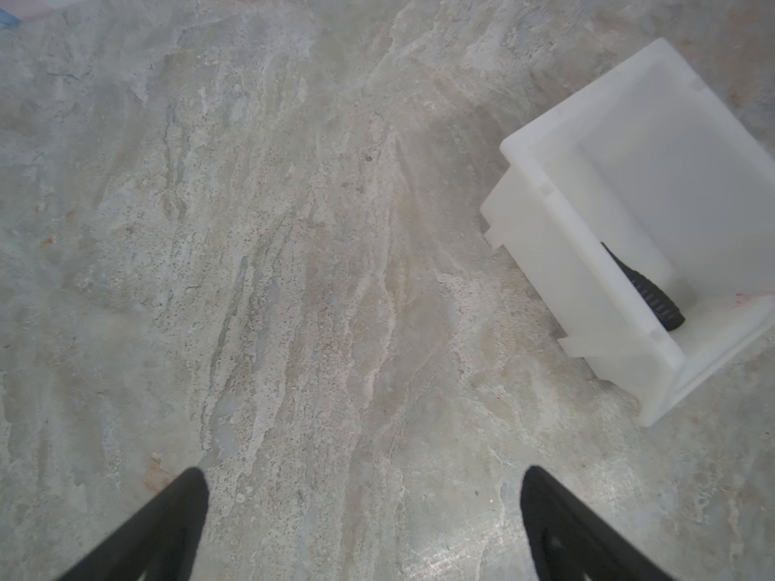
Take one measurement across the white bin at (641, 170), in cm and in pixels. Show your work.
Physical size ≈ 17.9 cm
Edge pixels: (553, 108), (746, 345)
Size in pixels = √((746 - 553)² + (345 - 108)²) = 306 px
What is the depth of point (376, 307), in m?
0.24
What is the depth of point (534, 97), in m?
0.27
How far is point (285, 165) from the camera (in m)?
0.26
